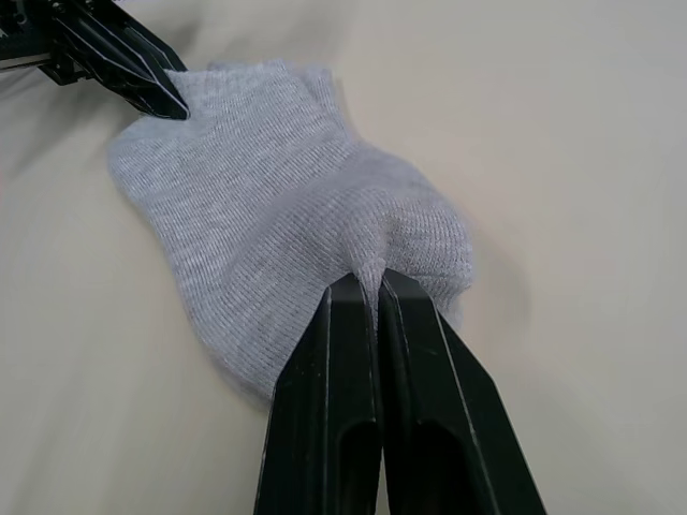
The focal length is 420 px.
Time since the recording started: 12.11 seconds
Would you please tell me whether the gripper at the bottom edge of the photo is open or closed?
The gripper is closed, pinching the fabric.
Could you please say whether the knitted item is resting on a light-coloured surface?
Yes, the knitted item is resting on a light-coloured surface.
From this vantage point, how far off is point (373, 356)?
About 2.6 in.
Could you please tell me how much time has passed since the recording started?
12.11 seconds
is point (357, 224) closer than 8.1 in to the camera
Yes.
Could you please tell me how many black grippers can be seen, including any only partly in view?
Two grippers
